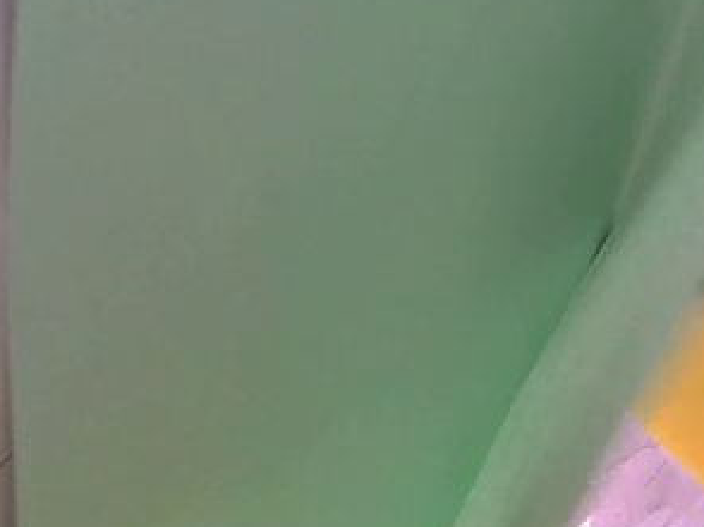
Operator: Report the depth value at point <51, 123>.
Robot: Looks like 0.070 meters.
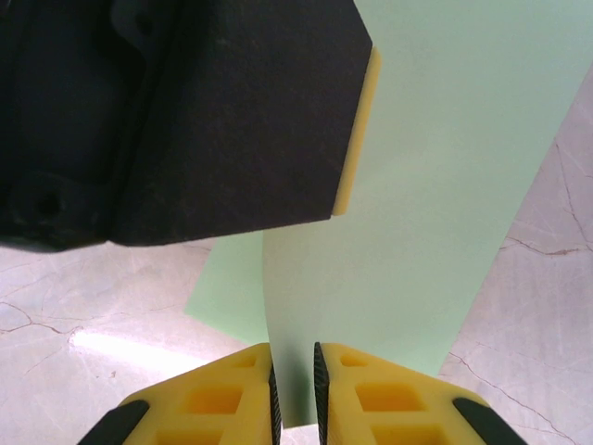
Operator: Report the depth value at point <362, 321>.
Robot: Looks like 0.138 meters.
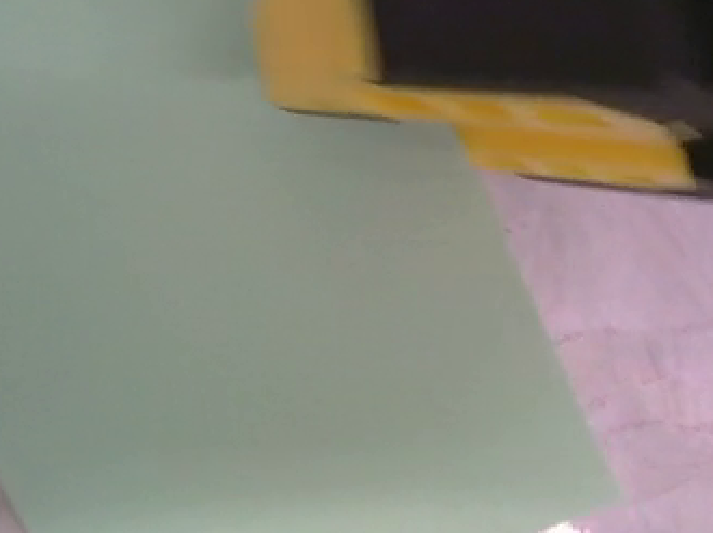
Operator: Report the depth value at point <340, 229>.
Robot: Looks like 0.186 meters.
